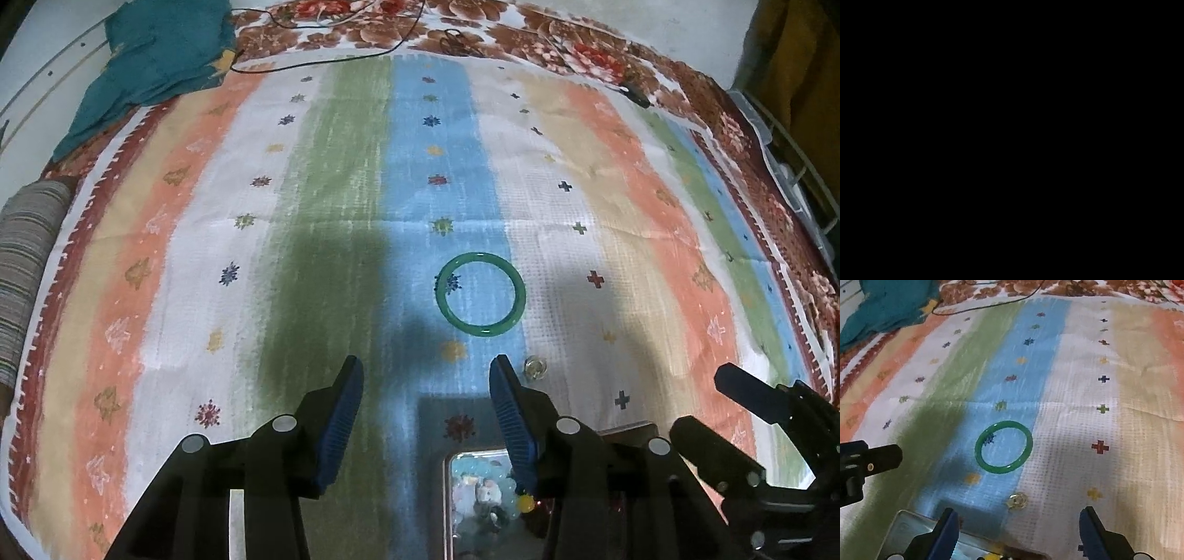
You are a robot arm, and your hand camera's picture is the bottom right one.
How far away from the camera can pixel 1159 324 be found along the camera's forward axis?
0.43 meters

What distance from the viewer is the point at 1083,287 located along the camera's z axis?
60.1 cm

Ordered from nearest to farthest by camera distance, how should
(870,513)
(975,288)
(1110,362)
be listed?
1. (870,513)
2. (1110,362)
3. (975,288)

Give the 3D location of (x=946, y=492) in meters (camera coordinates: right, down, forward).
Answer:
(-0.077, 0.083, 0.268)

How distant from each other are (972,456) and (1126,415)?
20.0 cm

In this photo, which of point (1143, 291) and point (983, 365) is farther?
point (1143, 291)

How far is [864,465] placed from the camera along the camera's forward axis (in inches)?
5.18

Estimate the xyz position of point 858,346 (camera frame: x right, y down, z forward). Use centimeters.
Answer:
(-53.6, -27.4, 69.9)

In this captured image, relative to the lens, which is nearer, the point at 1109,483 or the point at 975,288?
the point at 1109,483

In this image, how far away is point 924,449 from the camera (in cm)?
31.8

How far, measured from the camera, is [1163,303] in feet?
1.61

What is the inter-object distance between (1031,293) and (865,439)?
56.1 cm

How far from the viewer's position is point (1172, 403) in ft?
0.91

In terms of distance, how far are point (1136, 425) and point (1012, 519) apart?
18.3cm

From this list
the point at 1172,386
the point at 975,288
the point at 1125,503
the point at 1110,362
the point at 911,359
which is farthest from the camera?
the point at 975,288

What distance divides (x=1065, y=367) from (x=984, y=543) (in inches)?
11.13

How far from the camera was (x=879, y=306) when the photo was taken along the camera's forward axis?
71.1 centimetres

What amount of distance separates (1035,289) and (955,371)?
1.326 ft

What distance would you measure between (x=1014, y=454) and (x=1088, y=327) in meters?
0.32

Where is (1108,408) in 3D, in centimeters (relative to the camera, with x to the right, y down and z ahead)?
(12.3, -1.8, 29.3)

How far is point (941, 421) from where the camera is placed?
35.0 cm

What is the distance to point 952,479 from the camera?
0.912 ft

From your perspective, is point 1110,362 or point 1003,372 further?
point 1003,372
